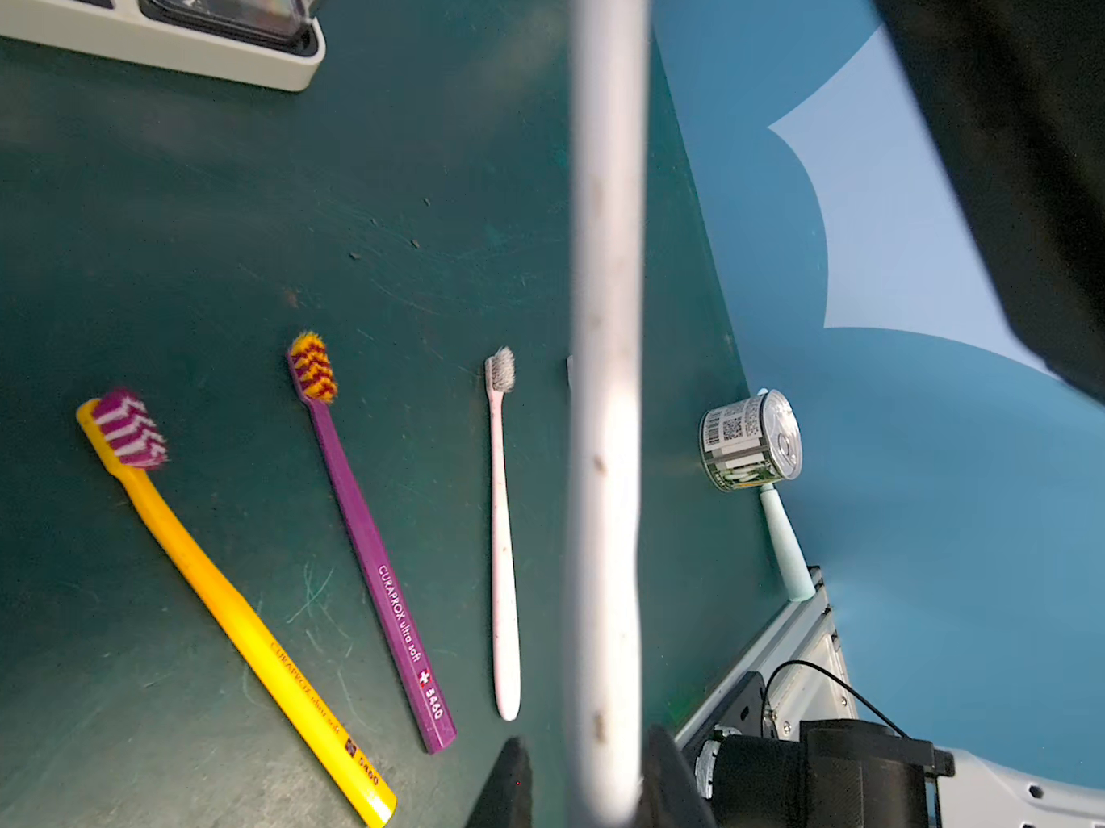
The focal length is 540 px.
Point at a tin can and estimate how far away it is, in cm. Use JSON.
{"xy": [751, 441], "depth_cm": 44.6}
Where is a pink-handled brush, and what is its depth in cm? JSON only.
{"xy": [304, 360], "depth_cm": 22.0}
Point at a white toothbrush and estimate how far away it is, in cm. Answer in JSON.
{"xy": [498, 366], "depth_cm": 30.3}
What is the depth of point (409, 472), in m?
0.260
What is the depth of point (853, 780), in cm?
29.6
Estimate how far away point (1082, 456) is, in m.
0.474
